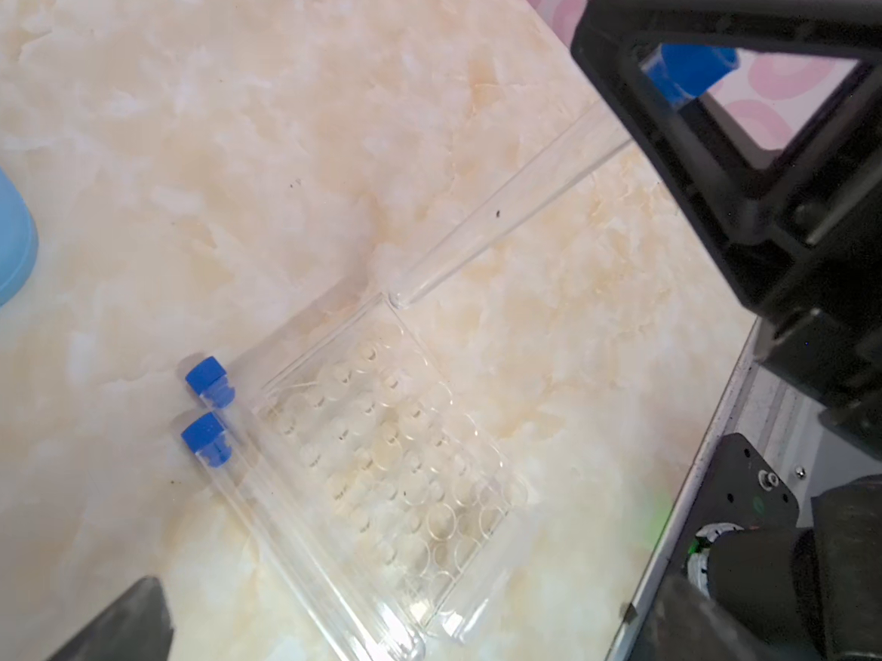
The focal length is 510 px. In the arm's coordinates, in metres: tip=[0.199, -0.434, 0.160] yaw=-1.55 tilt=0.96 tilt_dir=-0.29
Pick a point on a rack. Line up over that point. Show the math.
Rack: pixel (383, 462)
Where the gripper would land: (263, 586)
Error right in the image: about 0.053 m
Error up in the image: about 0.052 m
Image right, in the arm's axes = (cos(yaw), sin(yaw)) = (cos(-1.55), sin(-1.55)) = (0.021, -1.000)
Image up, in the arm's axes = (-sin(yaw), cos(yaw)) = (1.000, 0.021)
Move = error right * image right + error up * image up = 0.053 * (0.021, -1.000) + 0.052 * (1.000, 0.021) = (0.053, -0.052) m
Target = tip + move = (0.199, -0.434) + (0.053, -0.052) = (0.252, -0.486) m
Distance to move = sqrt(0.053^2 + (-0.052)^2) = 0.074 m
Lined up before moving (within 0.02 m)? 0.074 >= 0.02, so no
